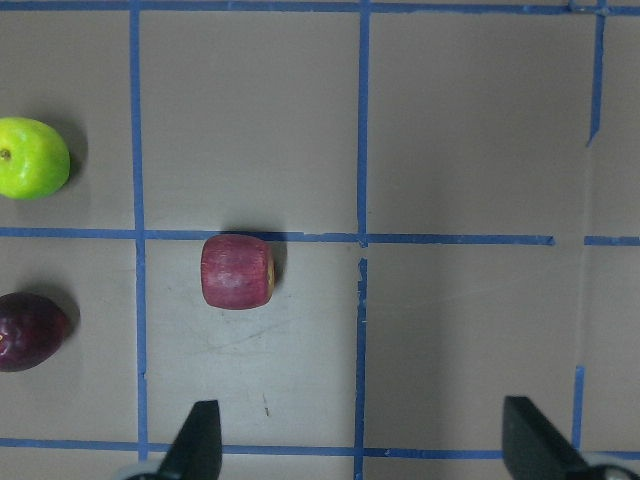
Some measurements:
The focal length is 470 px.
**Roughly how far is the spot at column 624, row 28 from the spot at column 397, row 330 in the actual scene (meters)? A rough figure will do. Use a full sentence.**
The spot at column 624, row 28 and the spot at column 397, row 330 are 0.39 m apart.

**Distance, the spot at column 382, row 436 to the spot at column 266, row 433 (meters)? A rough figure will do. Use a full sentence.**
The distance from the spot at column 382, row 436 to the spot at column 266, row 433 is 0.13 m.

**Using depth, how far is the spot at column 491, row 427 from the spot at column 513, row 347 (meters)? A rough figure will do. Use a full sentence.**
Taking depth into account, the spot at column 491, row 427 and the spot at column 513, row 347 are 0.10 m apart.

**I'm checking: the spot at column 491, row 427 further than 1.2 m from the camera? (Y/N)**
N.

